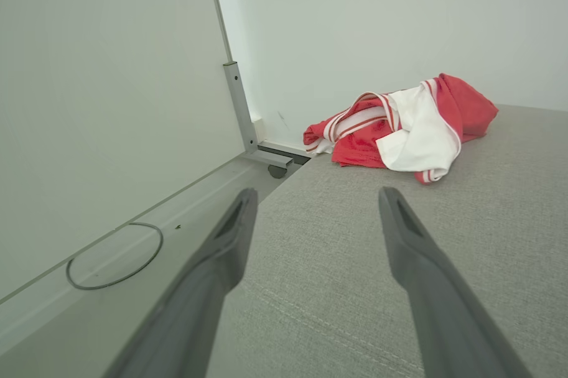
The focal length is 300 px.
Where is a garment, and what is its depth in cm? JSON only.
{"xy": [401, 130], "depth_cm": 35.8}
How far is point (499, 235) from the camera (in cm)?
26.3
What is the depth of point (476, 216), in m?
0.284
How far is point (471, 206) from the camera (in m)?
0.296
